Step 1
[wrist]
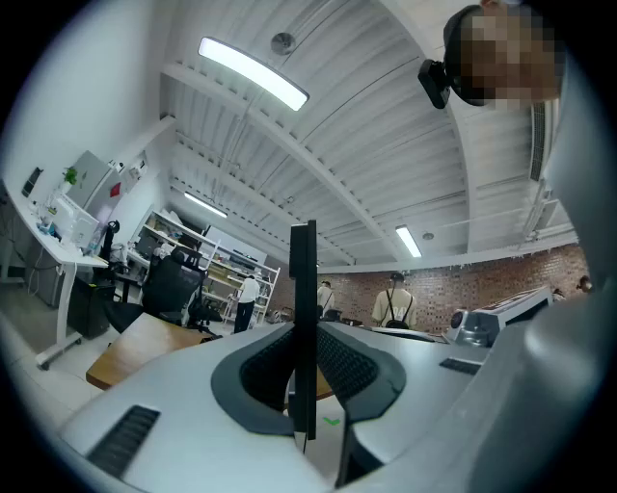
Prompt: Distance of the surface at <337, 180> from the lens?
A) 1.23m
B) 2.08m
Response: B) 2.08m

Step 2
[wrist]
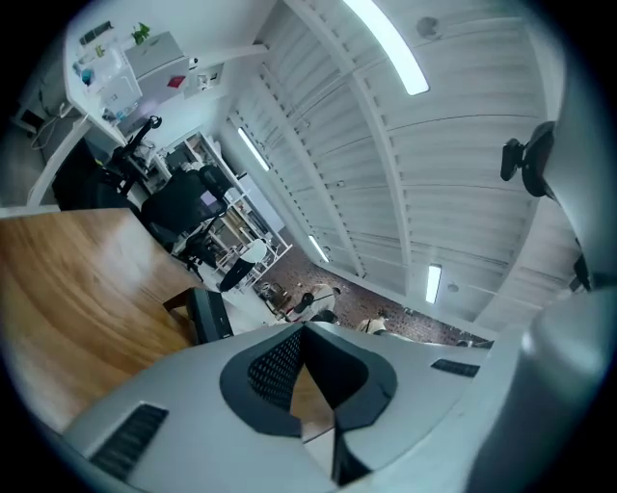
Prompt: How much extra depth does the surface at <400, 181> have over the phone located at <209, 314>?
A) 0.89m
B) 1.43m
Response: B) 1.43m

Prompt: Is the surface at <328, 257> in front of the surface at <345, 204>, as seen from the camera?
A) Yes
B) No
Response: B) No

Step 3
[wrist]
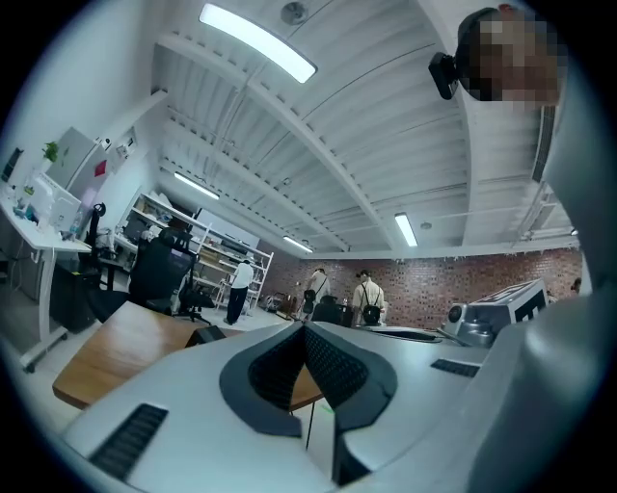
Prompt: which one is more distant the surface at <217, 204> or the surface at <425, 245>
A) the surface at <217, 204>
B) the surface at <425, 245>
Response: A) the surface at <217, 204>

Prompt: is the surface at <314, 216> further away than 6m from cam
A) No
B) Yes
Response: A) No

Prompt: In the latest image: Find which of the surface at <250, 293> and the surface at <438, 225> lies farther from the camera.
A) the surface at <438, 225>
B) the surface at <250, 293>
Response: B) the surface at <250, 293>

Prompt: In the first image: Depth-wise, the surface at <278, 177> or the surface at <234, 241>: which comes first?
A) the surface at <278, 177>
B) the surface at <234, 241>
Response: A) the surface at <278, 177>

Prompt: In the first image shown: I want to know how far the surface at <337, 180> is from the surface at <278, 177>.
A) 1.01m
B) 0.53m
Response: A) 1.01m

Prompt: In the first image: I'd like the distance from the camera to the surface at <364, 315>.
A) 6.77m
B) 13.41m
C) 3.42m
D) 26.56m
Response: C) 3.42m

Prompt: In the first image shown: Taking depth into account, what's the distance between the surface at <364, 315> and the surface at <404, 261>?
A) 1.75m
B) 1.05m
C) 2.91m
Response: A) 1.75m

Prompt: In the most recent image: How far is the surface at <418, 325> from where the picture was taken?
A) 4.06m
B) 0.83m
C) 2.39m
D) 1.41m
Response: C) 2.39m

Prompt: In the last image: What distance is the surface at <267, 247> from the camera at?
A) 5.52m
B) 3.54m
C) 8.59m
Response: A) 5.52m

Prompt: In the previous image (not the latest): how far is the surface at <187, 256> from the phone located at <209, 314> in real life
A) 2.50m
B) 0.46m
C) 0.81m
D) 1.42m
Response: A) 2.50m

